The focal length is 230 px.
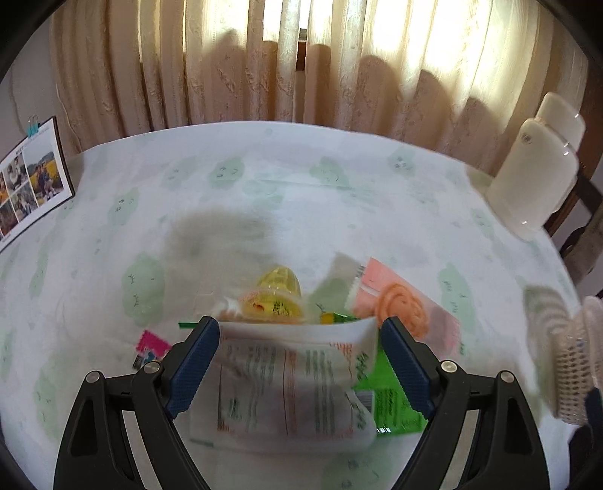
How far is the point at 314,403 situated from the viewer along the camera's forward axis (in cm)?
9.9

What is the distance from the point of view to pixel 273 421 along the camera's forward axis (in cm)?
10.1

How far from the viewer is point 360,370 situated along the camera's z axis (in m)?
0.107

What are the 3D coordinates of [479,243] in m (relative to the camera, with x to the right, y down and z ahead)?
(0.221, -0.015, 0.224)

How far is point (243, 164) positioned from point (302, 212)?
110 mm

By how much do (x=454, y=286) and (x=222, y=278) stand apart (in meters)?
0.206

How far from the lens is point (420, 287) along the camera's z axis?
180mm

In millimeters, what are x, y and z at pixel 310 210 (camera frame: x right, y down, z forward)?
(10, -44, 224)

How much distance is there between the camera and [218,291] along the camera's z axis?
16.3cm

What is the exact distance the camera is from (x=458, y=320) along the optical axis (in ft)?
0.530

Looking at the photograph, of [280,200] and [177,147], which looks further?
[177,147]

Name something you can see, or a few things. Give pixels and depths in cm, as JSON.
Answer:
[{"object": "small pink wrapper", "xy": [155, 345], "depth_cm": 11.0}, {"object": "green packet", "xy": [392, 400], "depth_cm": 11.4}, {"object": "cloud-patterned tablecloth", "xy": [264, 189], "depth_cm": 23.8}, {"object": "yellow jelly cup", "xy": [277, 298], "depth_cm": 12.9}, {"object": "white snack pouch", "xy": [290, 385], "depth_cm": 10.3}, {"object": "orange smiley", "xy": [400, 305], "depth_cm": 13.8}]

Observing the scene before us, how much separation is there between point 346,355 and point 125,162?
384mm

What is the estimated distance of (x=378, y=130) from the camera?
0.715 meters

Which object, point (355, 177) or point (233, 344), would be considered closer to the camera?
point (233, 344)

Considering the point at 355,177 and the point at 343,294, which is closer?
the point at 343,294

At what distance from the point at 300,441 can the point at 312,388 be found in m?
0.039

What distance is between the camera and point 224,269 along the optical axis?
0.175m
